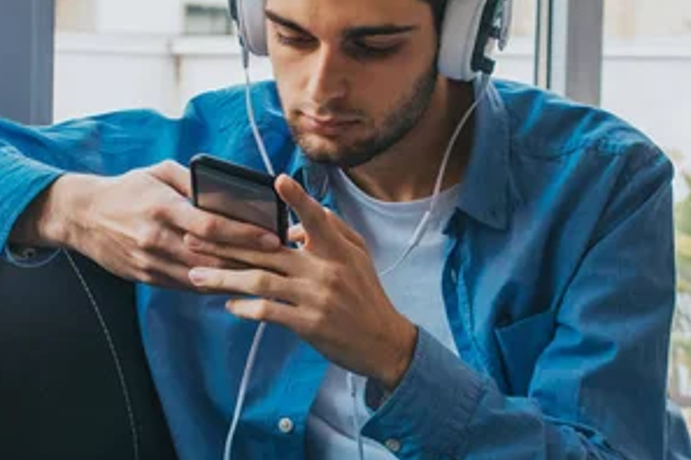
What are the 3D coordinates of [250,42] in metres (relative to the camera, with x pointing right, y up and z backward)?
(-0.09, 0.17, -1.66)

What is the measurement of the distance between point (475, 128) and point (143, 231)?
0.40 m

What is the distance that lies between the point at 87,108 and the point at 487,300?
23.0 inches

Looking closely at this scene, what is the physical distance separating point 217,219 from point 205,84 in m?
0.82

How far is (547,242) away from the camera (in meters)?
1.66

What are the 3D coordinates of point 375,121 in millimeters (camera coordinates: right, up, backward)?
(27, 95, -1605)

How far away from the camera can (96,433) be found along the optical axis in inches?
64.4

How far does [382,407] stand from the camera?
4.54 ft

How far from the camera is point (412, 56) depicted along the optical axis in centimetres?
162

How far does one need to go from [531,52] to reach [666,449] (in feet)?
3.82

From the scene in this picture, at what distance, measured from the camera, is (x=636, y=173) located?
1671mm

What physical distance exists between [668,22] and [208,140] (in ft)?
4.35

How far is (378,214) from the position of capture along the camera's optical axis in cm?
173

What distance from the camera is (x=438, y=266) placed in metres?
1.71

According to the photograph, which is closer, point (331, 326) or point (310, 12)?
point (331, 326)

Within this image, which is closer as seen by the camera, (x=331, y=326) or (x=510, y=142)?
(x=331, y=326)

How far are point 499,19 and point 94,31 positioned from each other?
53 centimetres

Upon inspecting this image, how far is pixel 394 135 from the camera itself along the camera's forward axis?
1.62 m

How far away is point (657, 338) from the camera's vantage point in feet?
5.19

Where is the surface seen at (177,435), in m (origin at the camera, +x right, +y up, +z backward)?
(-0.15, -0.19, -1.69)
